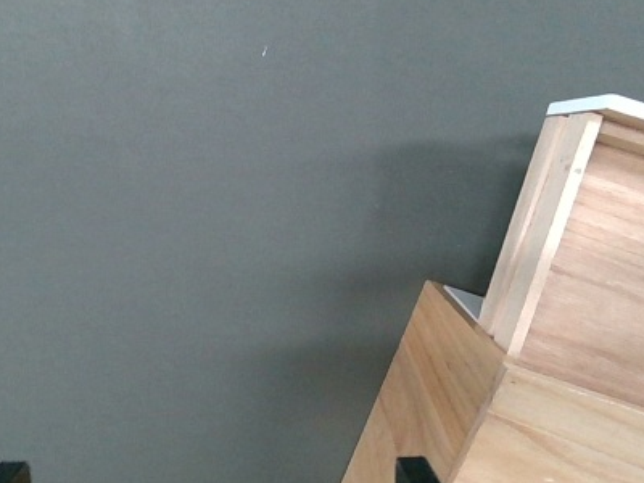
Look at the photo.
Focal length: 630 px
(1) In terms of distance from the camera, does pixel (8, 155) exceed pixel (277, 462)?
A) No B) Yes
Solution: A
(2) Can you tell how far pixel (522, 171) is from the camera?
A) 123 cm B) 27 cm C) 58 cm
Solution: C
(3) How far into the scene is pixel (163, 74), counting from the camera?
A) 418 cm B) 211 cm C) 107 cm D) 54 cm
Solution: D
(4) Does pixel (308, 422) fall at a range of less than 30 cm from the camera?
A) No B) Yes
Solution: A
